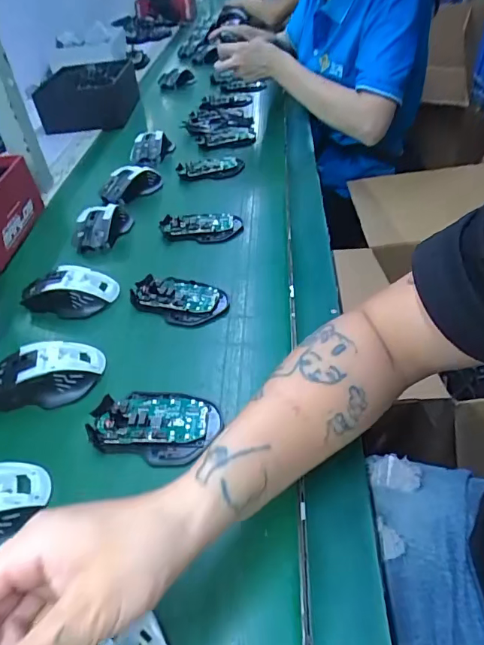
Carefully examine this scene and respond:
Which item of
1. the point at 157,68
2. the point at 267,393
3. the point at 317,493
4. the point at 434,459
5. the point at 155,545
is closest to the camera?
the point at 155,545

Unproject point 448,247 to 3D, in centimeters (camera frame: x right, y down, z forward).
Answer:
(14.0, -5.1, 31.0)

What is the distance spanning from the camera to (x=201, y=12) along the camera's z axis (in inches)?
72.58

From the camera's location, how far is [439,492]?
1.564 feet

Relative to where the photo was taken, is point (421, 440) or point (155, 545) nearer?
point (155, 545)

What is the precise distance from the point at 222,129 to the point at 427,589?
86.3cm

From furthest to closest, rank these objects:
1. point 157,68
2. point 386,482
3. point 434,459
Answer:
point 157,68
point 434,459
point 386,482

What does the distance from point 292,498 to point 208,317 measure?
9.03 inches

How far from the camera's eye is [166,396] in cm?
43.8

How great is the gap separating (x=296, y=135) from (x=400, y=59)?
25.4cm

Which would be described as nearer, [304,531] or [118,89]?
[304,531]

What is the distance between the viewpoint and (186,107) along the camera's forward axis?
130.4 cm

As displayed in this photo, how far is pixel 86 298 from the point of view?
0.538m

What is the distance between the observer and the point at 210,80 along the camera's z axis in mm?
1211

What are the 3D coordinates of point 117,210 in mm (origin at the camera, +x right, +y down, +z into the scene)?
(-186, -167, 683)

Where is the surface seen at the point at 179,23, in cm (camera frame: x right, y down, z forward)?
(-23.7, -114.2, 174.9)

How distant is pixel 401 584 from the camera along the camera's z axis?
431 millimetres

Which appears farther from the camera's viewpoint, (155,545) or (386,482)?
(386,482)

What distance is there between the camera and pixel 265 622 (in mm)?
304

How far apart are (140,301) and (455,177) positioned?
74.0 centimetres

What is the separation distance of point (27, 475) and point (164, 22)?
1850mm

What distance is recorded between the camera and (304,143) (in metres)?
0.930

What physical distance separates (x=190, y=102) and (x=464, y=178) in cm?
76.8
